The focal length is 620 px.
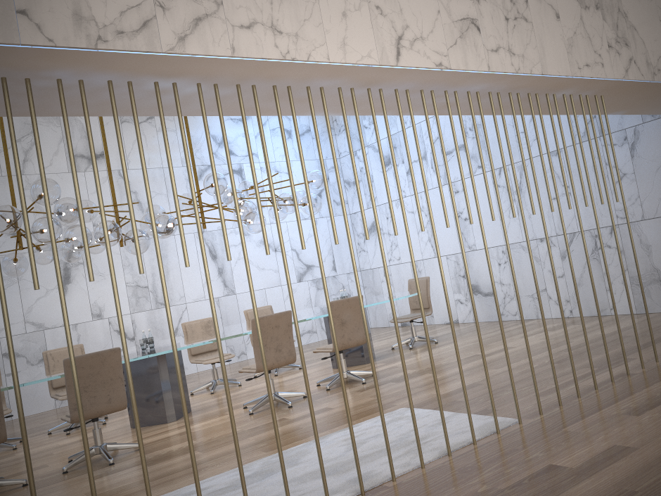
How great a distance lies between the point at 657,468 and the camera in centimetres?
323

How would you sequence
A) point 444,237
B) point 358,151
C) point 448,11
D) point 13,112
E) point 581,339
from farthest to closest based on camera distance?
point 358,151, point 444,237, point 581,339, point 448,11, point 13,112

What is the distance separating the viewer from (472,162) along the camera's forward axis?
10.6 metres

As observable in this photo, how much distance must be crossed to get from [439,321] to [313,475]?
25.9ft

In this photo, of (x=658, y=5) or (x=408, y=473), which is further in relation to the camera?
(x=658, y=5)

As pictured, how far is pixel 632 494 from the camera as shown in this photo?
2983 millimetres

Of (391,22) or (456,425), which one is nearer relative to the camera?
(391,22)

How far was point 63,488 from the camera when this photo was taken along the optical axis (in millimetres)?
5015

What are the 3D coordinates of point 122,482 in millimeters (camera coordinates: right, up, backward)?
(-1615, -1820, -4880)

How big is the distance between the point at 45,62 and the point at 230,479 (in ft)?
9.63

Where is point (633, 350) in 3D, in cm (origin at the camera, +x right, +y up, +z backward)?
(304, -102, -626)

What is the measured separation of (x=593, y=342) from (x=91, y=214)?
6060 millimetres

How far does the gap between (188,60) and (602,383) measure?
4.13 m

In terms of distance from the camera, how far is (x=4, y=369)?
9.51 metres

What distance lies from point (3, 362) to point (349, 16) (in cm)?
833

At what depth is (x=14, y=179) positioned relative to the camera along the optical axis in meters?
9.94

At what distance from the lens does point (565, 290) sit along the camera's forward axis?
371 inches

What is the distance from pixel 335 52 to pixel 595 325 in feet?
20.2

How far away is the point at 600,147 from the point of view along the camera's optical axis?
866 centimetres

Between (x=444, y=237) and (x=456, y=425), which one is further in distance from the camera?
(x=444, y=237)

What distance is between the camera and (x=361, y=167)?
42.8 ft

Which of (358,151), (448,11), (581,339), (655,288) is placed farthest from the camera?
(358,151)

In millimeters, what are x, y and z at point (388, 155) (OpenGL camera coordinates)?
(1148, 1836, -12303)
